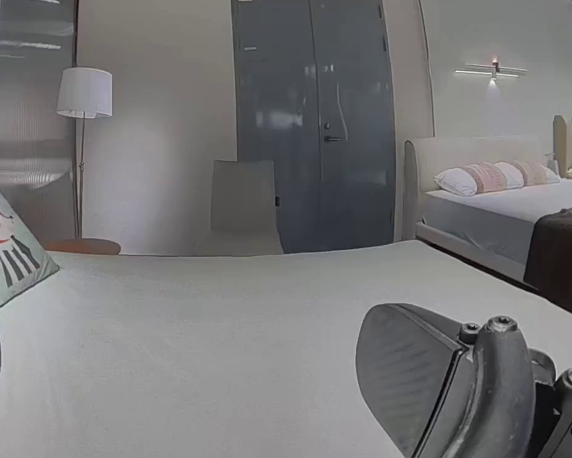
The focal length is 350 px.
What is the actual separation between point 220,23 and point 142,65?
0.763m

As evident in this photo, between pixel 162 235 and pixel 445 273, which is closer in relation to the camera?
pixel 445 273

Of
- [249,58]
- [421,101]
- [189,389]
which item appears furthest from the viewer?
[421,101]

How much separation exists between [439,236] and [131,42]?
300.2cm

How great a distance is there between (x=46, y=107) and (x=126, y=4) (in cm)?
122.6

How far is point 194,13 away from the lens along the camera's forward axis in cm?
245.8

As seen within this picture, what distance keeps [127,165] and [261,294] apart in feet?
6.967

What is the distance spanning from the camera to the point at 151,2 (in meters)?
2.349

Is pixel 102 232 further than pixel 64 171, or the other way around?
pixel 102 232

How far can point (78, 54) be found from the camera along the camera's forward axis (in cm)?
230.4

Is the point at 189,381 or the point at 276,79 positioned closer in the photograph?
the point at 189,381

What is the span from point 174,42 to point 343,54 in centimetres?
148.3

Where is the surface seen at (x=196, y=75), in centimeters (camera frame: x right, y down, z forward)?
(-69.8, -124.1, 258.8)

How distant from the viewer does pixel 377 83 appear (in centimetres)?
295.0

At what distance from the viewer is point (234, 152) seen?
2806 mm

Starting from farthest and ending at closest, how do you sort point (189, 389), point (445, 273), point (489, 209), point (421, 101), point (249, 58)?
point (421, 101), point (249, 58), point (489, 209), point (445, 273), point (189, 389)

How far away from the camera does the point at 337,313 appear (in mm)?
909

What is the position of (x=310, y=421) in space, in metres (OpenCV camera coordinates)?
(0.056, 0.312, 0.532)

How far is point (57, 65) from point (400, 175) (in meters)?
3.077

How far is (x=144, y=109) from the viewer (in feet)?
8.373

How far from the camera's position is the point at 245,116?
2.760m

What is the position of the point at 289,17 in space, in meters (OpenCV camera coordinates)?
(0.116, -1.770, 2.645)

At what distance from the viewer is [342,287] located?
107.7 centimetres
